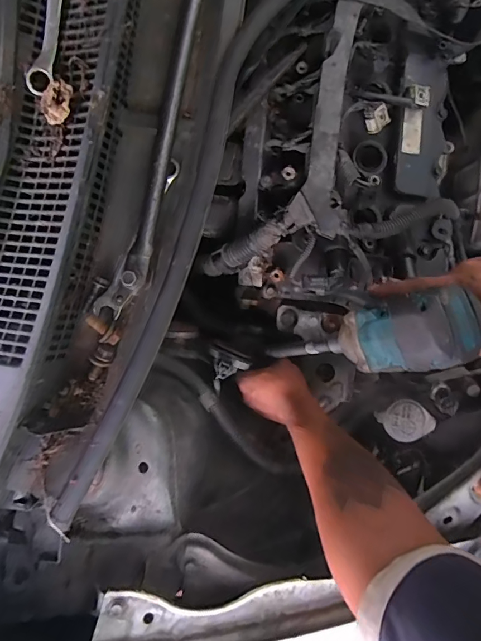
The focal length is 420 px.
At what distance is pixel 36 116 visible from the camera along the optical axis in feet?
1.099

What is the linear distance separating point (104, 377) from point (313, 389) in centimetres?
29.3

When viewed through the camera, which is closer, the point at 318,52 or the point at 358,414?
the point at 318,52

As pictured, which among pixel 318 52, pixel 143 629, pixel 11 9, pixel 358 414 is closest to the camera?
pixel 11 9

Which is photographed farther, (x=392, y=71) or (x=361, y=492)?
(x=392, y=71)

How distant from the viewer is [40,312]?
1.106ft

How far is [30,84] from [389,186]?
0.398m

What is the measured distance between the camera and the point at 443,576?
0.860ft

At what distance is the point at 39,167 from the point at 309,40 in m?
0.353

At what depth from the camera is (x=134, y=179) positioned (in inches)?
14.71

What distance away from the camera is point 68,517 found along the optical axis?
14.61 inches

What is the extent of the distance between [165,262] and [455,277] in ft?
0.810

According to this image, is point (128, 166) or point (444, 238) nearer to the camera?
point (128, 166)

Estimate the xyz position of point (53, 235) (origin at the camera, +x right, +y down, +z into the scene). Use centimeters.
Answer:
(-14.8, -6.9, 33.4)

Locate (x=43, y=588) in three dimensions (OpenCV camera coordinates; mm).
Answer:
(-194, 259, 458)

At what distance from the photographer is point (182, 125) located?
369mm

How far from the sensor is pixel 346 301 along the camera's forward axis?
0.535 meters

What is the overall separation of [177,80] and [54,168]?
12.9 cm

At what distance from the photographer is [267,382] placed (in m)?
0.547

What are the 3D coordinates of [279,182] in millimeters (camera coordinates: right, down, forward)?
(49, -177, 513)

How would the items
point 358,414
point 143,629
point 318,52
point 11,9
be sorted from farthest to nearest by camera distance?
1. point 358,414
2. point 318,52
3. point 143,629
4. point 11,9

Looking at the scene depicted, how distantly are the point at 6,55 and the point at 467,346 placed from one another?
1.347 feet

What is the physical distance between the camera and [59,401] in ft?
1.258
